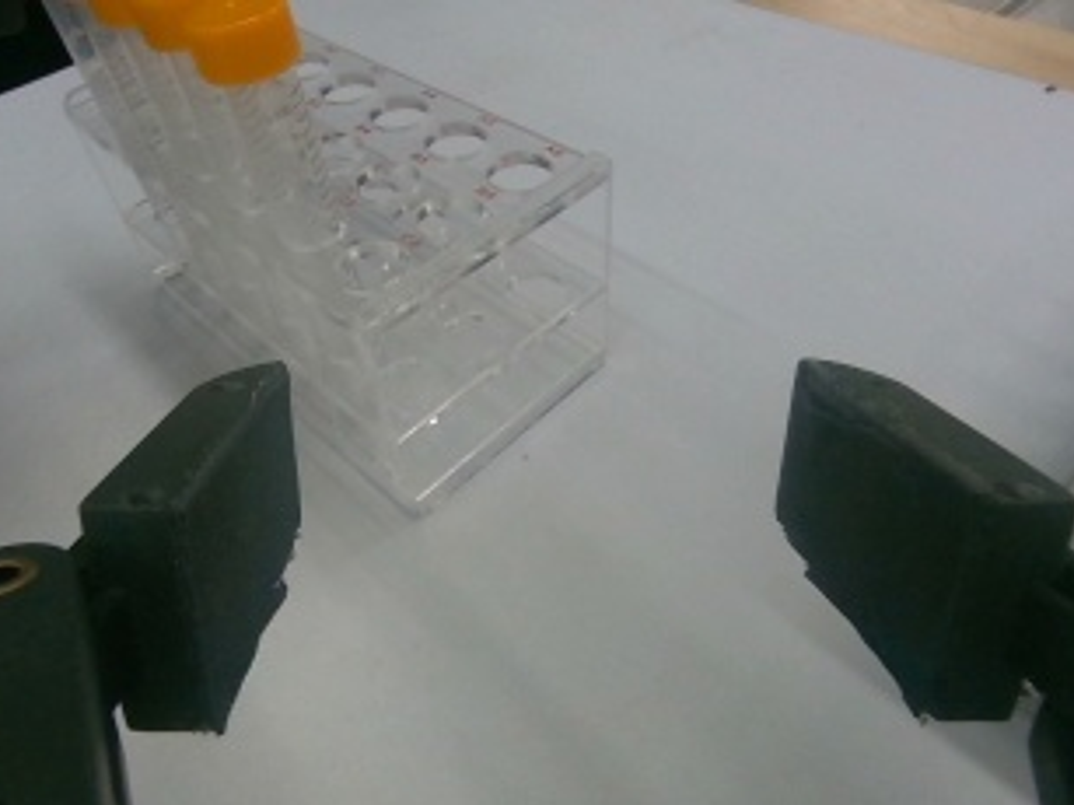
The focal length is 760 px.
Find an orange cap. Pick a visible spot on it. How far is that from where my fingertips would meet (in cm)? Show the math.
Where the fingertips would meet: at (544, 478), depth ≈ 11.2 cm
Orange cap: at (225, 50), depth ≈ 15.3 cm
Forward = object depth − fingertip depth = 15.3 − 11.2 = 4.1 cm
Right of the fingertips ≈ -6.1 cm
Down from the fingertips ≈ -8.3 cm
Straight-line distance = √(forward² + right² + down²) = √(4.1² + (-6.1)² + (-8.3)²) = 11.1 cm
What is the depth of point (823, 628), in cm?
17.9
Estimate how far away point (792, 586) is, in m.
0.187
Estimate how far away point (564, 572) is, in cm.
19.5
